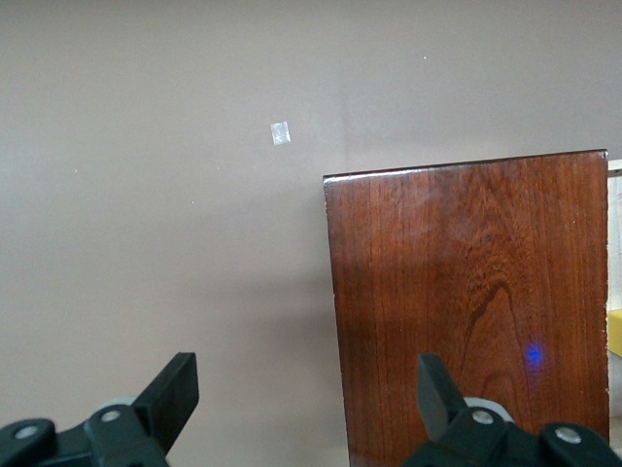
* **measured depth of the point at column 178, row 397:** 5.4 inches
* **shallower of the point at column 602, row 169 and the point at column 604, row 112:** the point at column 602, row 169
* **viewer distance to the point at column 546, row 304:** 13.9 inches
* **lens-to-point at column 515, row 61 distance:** 20.6 inches
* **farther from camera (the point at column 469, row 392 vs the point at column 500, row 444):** the point at column 469, row 392
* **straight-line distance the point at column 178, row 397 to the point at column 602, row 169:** 15.2 inches
